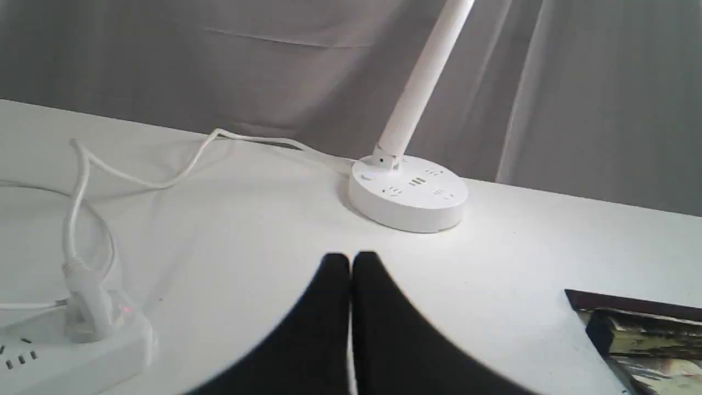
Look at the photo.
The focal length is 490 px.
The white power strip at (66, 345) or the point at (109, 92), which one's closer? -> The white power strip at (66, 345) is the nearer one.
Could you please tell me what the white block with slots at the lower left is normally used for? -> Supplying power to plugged-in devices
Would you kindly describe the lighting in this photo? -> The lighting is soft and fairly even, with the white tabletop looking bright.
Give the depth of the point at (452, 298) relative to the camera. (in millimetres) -> I'd estimate 464mm.
What's the distance between the point at (288, 352) and the white power strip at (66, 345)? (in millimetres) -> 297mm
Tell which is farther away: the point at (619, 265) or the spot at (641, 334). -> I'd go with the point at (619, 265).
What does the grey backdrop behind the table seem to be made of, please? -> Fabric
